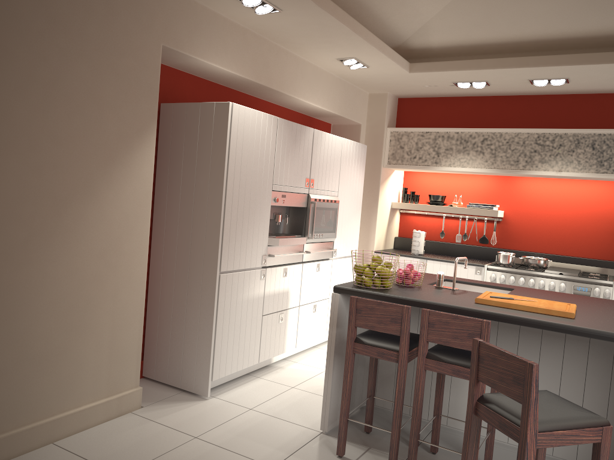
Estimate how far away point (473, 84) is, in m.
5.763
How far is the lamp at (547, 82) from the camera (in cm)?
543.1
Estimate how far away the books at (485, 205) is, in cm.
667.8
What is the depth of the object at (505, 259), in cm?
612.8
